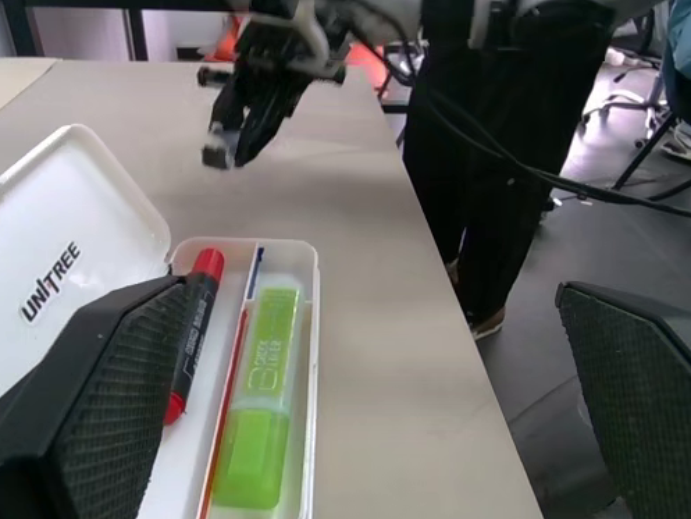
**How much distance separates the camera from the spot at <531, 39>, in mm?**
377 mm

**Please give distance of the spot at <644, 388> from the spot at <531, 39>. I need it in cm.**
35.5 cm

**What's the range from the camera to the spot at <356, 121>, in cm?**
56.3 cm

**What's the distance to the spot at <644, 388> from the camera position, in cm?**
7.7 cm

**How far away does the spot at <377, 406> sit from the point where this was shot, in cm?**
25.1 cm

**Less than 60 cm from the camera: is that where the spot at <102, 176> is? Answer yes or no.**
yes

